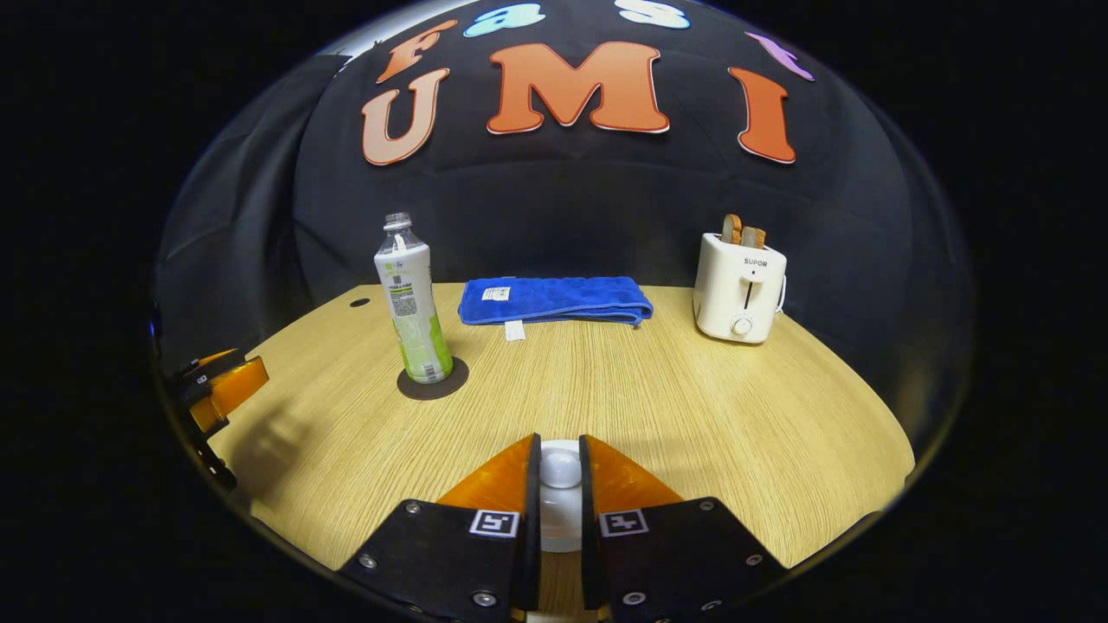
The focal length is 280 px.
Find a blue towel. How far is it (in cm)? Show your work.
Pixel: (602, 297)
Opposite edges: (461, 299), (648, 301)
Size in pixels = √((648 - 461)² + (301 - 299)²) = 187 px
Actual size ≈ 36.0 cm
Depth = focal length · actual size / size in pixels = 280 · 36.0 / 187 = 53.9 cm
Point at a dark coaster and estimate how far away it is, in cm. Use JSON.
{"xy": [425, 392], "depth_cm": 29.0}
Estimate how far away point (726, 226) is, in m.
0.458
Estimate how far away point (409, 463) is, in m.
0.193
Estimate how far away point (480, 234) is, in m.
0.610
